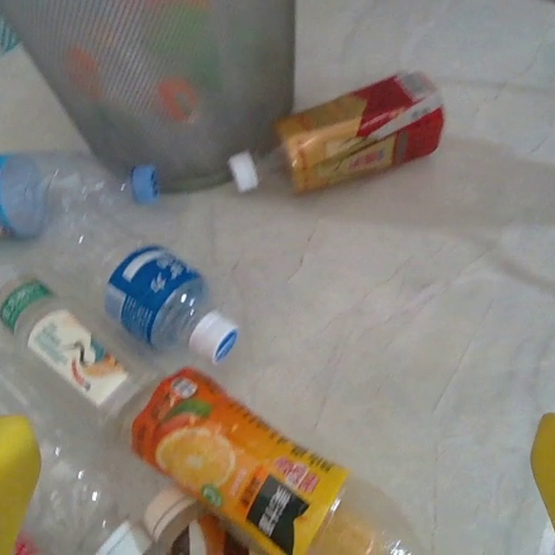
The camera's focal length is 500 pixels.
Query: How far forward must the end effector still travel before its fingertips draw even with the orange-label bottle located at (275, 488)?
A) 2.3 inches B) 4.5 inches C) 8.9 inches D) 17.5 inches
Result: B
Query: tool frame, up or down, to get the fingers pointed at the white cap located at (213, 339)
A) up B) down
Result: B
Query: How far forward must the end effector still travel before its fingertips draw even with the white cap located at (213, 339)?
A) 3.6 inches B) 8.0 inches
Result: B
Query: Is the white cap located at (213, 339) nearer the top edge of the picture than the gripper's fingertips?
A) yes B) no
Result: A
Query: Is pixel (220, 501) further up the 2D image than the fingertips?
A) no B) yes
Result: A
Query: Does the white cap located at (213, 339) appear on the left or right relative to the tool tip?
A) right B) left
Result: B
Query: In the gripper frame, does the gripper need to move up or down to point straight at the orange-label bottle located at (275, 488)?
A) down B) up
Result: A
